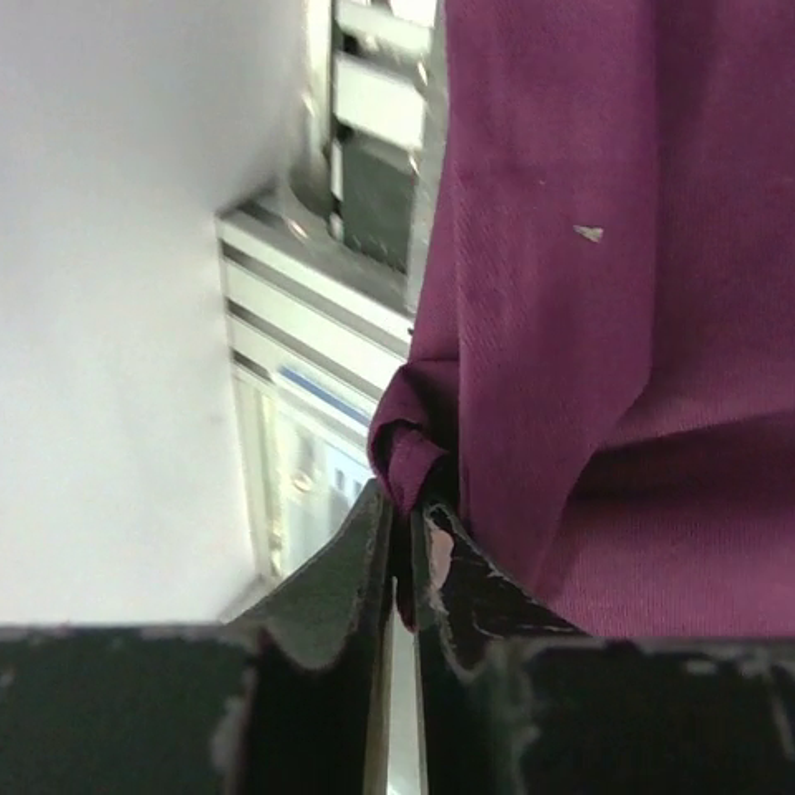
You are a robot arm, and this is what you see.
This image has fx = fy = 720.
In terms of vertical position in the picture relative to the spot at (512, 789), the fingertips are further up.
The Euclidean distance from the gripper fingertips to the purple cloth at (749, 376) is 7.8 centimetres.
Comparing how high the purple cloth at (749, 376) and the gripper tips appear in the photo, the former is higher.
